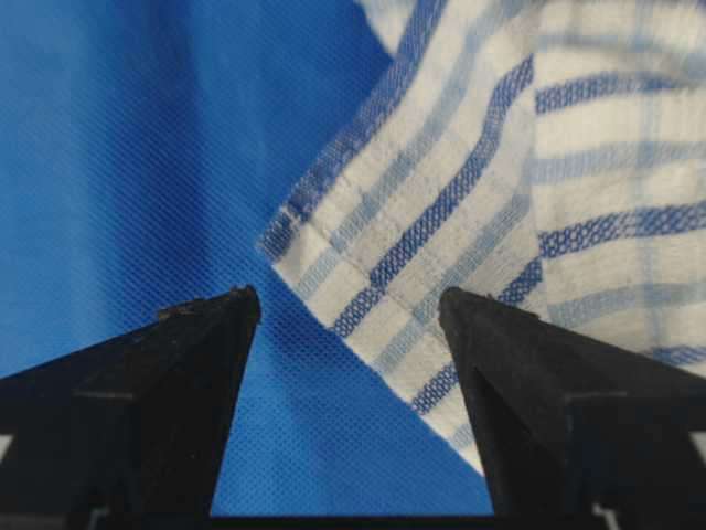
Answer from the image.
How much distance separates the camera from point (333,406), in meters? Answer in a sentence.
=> The camera sees point (333,406) at a depth of 0.181 meters.
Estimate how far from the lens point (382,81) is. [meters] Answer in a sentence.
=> The z-distance from the camera to point (382,81) is 0.173 meters.
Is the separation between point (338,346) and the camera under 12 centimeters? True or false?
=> False.
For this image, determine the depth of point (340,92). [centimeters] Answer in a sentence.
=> Point (340,92) lies at roughly 17.8 centimeters from the camera.
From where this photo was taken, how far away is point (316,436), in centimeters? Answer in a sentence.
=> Point (316,436) is at a depth of 18.1 centimeters.
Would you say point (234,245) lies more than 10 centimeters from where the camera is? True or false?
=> True.
